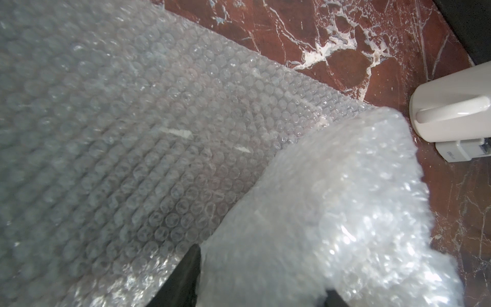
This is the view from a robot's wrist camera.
1. Suppose the mug at (442, 125) gets flicked horizontally so it crosses the whole picture before leaving. Does it go right or left?
left
2. Where, right or left, would the mug at (442, 125) be in a left-right mirrored copy of the picture?
left
3. To push the bubble wrap at (149, 117) out of the shot without it ever being centred, should the camera turn right or left?
right
